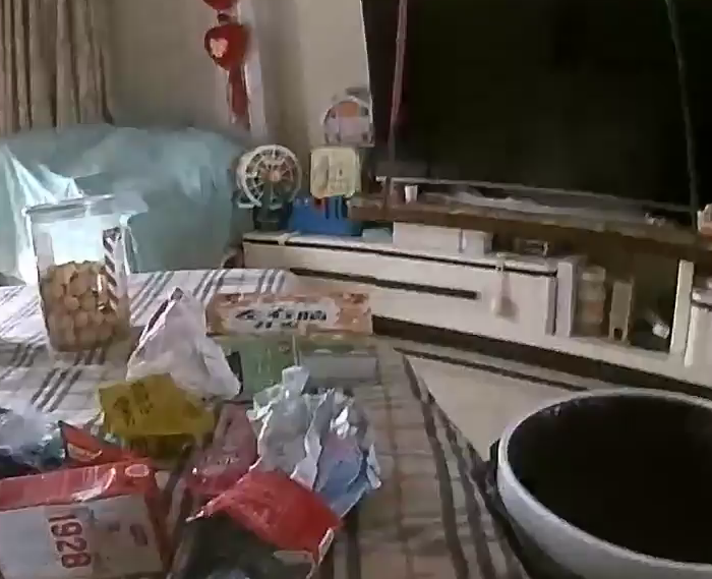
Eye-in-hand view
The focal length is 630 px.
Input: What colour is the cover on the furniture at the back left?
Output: Pale blue-green
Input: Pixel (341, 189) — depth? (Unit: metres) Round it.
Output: 2.3 metres
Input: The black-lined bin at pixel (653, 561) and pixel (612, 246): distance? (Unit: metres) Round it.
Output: 1.6 metres
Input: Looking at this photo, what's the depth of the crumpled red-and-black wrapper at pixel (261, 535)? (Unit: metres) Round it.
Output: 0.2 metres
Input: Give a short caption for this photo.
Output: Cluttered living room table with snacks and wrappers
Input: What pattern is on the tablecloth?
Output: Plaid with dark stripes
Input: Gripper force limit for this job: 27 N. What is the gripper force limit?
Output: 27 N
